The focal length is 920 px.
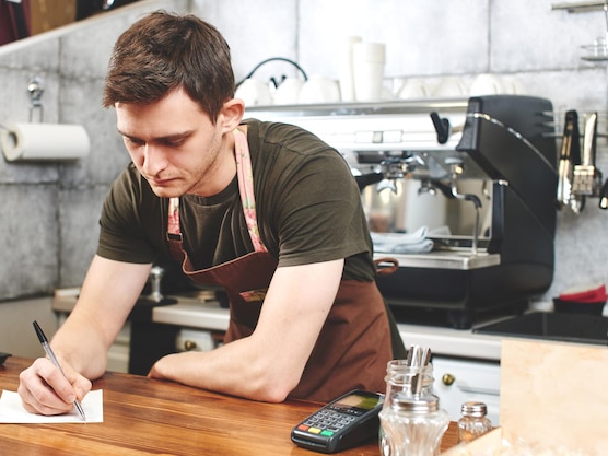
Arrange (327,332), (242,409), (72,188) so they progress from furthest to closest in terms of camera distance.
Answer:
(72,188) → (327,332) → (242,409)

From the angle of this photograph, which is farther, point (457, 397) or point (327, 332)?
point (457, 397)

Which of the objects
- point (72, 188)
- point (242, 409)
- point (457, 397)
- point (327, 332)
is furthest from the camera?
point (72, 188)

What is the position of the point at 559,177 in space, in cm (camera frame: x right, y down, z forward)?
(74, -15, 266)

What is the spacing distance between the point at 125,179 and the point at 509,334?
1.16 metres

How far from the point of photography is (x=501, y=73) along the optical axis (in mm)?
3098

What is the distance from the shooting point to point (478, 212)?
9.29 ft

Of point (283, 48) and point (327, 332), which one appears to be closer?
point (327, 332)

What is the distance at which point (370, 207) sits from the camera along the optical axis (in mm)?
3110

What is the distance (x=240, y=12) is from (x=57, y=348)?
2.13 m

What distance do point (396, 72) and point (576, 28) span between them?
0.65 meters

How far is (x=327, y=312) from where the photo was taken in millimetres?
1677

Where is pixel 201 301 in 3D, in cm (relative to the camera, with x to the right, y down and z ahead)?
(-36, 26, 322)

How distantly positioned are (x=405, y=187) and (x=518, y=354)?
1857mm

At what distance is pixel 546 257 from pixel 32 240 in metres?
1.74

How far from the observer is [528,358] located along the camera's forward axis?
3.93ft

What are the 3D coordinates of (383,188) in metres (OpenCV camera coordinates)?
(0.24, -0.12, 2.83)

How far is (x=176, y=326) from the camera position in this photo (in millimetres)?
3014

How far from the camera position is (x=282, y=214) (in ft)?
5.70

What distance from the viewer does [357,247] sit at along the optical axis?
5.68ft

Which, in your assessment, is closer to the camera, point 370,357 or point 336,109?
point 370,357

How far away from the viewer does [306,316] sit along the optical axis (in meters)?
1.63

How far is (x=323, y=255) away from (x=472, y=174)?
1.28m
